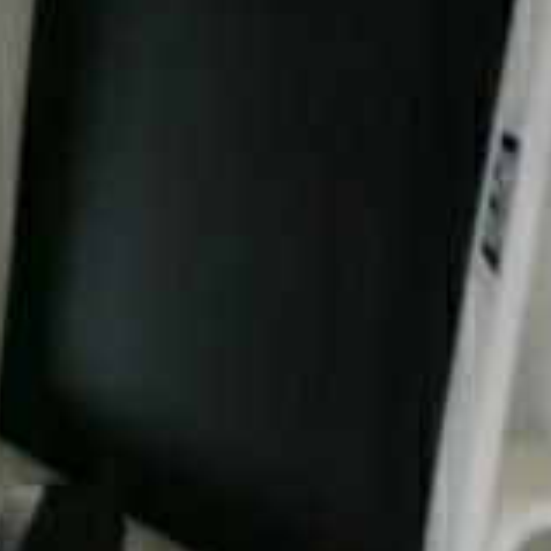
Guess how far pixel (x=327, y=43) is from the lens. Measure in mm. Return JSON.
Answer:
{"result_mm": 161}
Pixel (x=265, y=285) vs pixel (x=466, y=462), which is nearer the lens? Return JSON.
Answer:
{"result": "pixel (x=466, y=462)"}
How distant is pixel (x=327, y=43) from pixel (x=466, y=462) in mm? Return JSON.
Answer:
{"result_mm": 78}
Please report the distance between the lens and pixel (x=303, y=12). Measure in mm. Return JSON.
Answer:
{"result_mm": 161}
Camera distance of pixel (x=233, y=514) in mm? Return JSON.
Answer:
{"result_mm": 181}
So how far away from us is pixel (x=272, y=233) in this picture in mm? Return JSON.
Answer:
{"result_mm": 170}
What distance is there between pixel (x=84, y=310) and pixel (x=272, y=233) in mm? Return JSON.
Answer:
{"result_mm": 63}
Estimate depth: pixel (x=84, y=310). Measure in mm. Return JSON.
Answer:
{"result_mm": 182}
